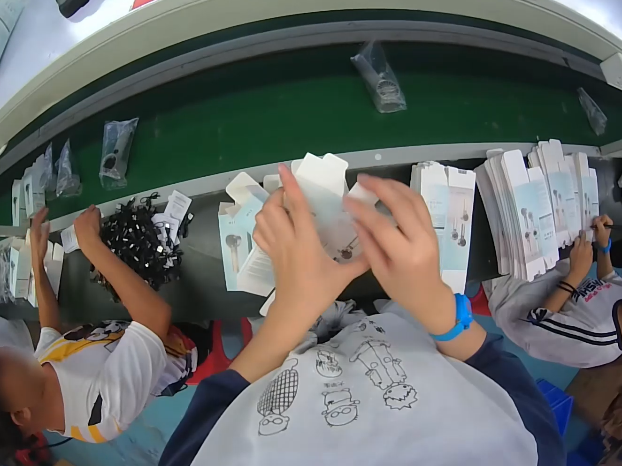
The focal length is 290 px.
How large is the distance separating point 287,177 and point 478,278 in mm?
639

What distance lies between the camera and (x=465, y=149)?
622mm

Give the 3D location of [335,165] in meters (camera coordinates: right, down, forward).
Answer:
(0.024, -0.066, 0.273)

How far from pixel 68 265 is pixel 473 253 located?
3.952ft

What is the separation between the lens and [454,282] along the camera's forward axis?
0.519m

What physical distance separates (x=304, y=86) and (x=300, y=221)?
506 millimetres

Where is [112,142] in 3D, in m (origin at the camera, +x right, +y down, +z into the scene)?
(-0.529, -0.247, 0.613)

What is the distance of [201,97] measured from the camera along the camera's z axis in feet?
2.118

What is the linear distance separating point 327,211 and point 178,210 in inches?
18.57

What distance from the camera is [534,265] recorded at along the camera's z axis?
1.579 feet

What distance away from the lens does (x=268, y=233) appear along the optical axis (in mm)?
292

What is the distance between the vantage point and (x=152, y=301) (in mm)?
499

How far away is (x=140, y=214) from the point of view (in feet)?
2.040

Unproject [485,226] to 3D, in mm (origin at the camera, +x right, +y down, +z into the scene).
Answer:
(432, -18, 619)

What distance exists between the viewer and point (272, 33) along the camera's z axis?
60.9 cm

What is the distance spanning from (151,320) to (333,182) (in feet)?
1.487

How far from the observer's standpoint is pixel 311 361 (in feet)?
0.939
